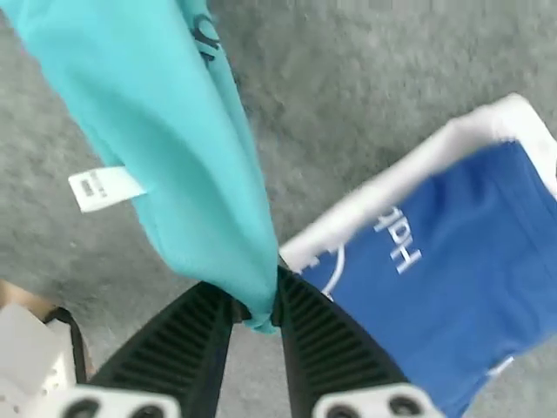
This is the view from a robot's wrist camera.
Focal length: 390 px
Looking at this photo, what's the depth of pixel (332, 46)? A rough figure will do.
The depth is 23 cm.
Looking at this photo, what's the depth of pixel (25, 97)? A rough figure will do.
The depth is 21 cm.
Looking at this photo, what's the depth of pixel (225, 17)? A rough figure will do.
The depth is 21 cm.
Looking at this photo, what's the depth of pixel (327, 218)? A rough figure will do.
The depth is 25 cm.
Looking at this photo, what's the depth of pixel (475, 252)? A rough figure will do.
The depth is 24 cm.
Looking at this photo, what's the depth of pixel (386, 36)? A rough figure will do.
The depth is 23 cm.
